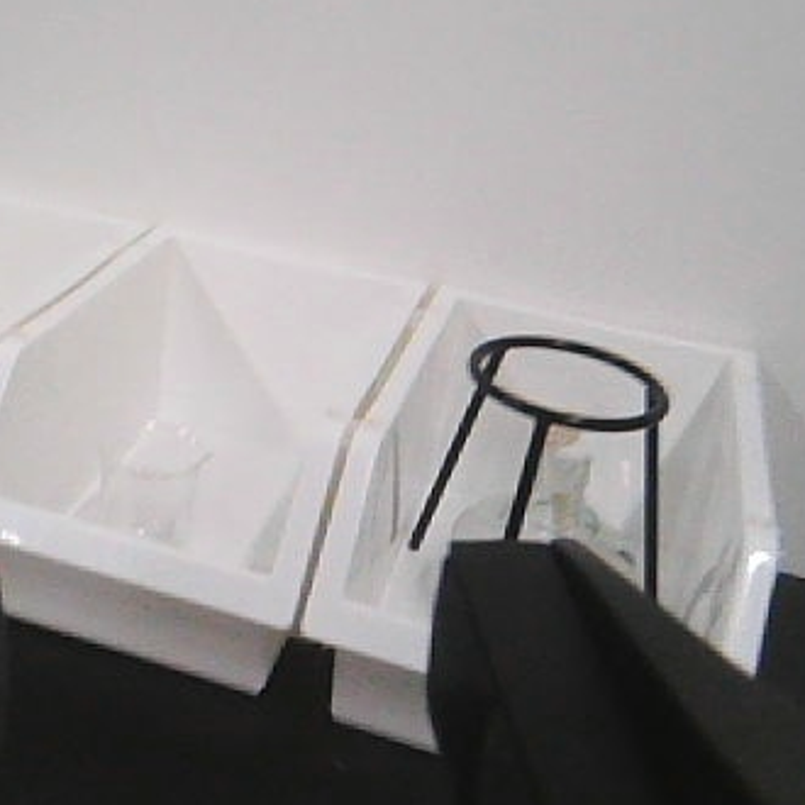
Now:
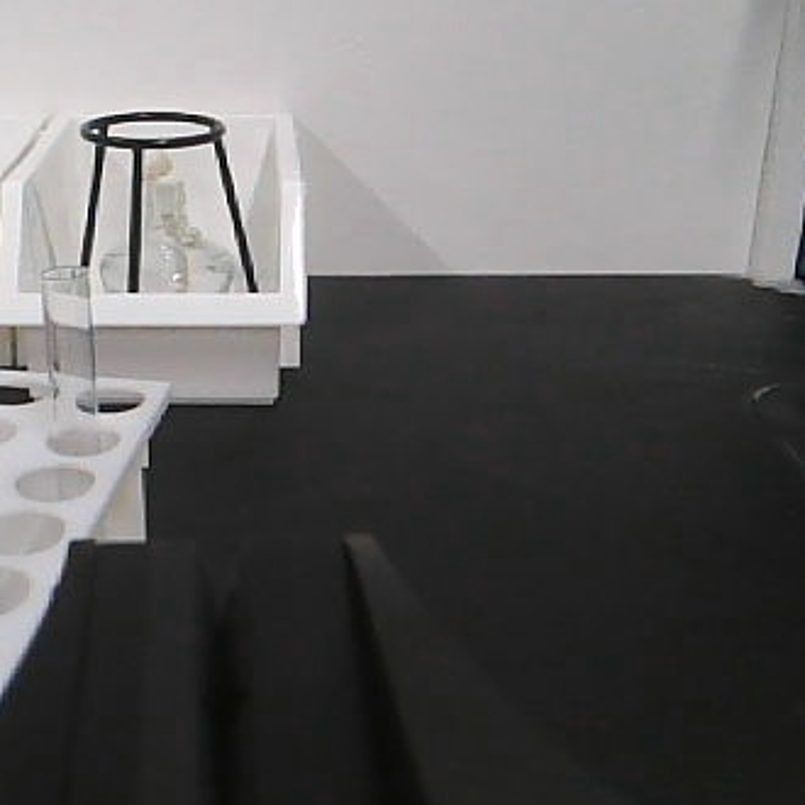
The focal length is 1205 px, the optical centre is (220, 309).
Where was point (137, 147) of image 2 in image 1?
[542, 419]
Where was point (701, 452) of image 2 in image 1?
out of view
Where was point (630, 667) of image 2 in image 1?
out of view
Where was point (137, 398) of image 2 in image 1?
out of view
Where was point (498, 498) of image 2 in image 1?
out of view
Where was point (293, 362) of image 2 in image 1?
hidden
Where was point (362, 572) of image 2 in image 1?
on the gripper
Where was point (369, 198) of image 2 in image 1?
out of view
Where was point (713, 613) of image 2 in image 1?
out of view
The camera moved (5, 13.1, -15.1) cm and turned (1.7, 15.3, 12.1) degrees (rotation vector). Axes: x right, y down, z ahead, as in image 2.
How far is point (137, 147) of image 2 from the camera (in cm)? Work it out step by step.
Match in image 1: (542, 419)
Lens distortion: small
Corrected for the turn = (542, 419) rotated by (-1.7, -15.3, -12.1) degrees = (234, 416)
Shift in y = 416 - 147 = 269 px
Pixels from centre = 416 - 309 = 107 px
Depth = (focal length * move down - pixels from centre * move ahead) / shift = (1205 * 13.1 - 107 * (-15.1)) / 269 = (15785.5 - (-1615.7)) / 269 = 17401.2 / 269 = 64.7 cm
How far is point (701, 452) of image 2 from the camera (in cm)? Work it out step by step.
Match in image 1: out of view, so can't triangulate
Depth: about 58.2 cm
